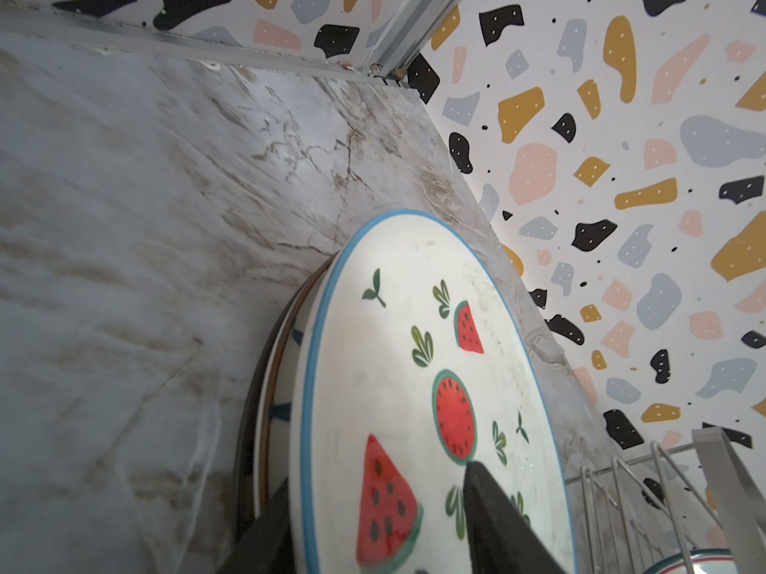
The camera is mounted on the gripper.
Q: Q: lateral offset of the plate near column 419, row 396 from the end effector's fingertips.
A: 0.6 in to the right
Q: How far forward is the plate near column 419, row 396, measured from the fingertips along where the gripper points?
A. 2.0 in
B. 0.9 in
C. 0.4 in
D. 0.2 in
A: A
